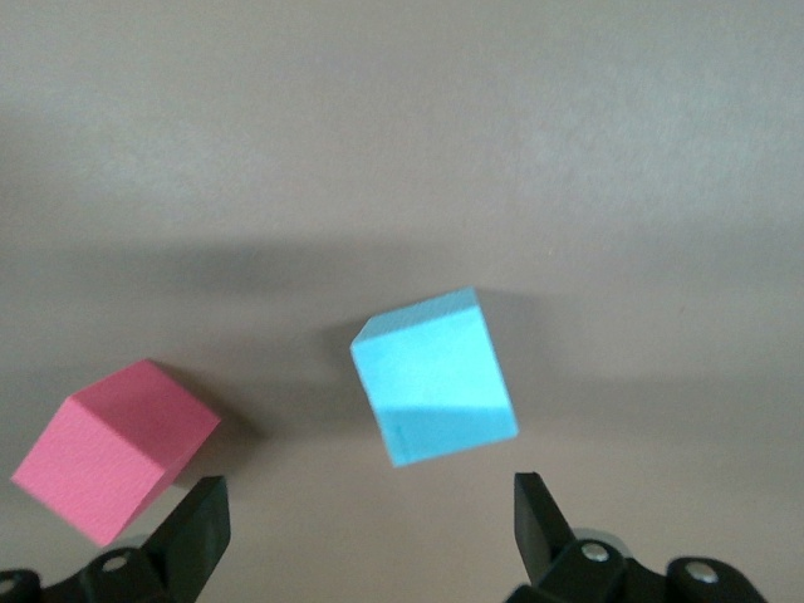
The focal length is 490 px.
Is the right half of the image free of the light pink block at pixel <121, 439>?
yes
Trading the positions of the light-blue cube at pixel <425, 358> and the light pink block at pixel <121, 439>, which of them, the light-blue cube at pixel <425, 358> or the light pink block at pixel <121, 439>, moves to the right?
the light pink block
